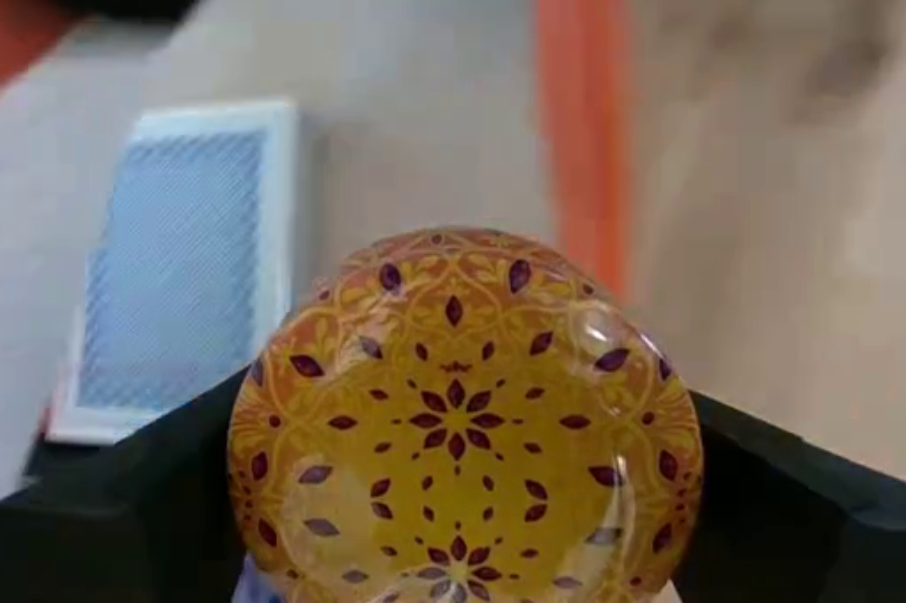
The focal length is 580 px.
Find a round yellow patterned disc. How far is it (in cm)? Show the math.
Pixel: (467, 417)
Endpoints: (231, 415), (695, 415)
Size in the image = 695 - 231 = 464 px
True size ~ 5.7 cm
Depth = focal length * true size / size in the image = 580 * 5.7 / 464 = 7.1 cm
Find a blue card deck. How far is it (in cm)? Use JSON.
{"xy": [178, 266], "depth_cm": 16.8}
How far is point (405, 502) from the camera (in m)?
0.071
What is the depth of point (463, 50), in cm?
16.0
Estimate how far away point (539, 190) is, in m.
0.149
